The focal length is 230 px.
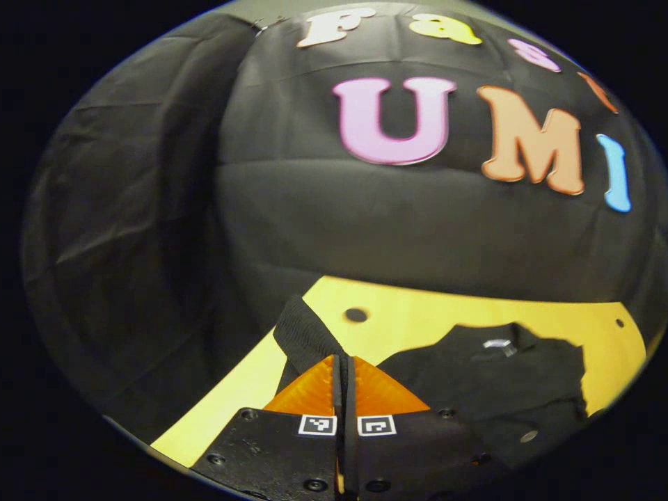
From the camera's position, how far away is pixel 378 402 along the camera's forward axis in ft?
0.255

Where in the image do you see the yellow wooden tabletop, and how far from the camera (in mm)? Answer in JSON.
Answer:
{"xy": [431, 309], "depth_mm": 416}

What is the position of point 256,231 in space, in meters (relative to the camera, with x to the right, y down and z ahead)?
(-0.234, -0.065, 0.634)

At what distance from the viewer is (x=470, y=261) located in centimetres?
47.8

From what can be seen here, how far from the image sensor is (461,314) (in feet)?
1.306

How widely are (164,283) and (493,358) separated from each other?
741 mm

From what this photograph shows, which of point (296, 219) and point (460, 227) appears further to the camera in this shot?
point (296, 219)

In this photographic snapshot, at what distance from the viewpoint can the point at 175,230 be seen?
1.591 ft

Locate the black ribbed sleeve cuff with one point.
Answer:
[302, 334]

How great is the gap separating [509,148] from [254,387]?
2.351ft

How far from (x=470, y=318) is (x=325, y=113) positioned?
658mm

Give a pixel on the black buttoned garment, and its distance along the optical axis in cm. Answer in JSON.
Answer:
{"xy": [493, 376], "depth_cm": 21.3}

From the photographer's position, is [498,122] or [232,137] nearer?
[498,122]

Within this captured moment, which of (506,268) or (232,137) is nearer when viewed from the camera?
(506,268)

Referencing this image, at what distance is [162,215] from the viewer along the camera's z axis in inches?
17.18

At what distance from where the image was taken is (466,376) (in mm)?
230

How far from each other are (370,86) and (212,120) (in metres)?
0.496

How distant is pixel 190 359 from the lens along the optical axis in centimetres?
47.9

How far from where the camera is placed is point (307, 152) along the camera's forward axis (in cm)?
51.8

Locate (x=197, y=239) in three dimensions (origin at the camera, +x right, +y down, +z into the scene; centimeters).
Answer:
(-41.3, -3.8, 57.8)
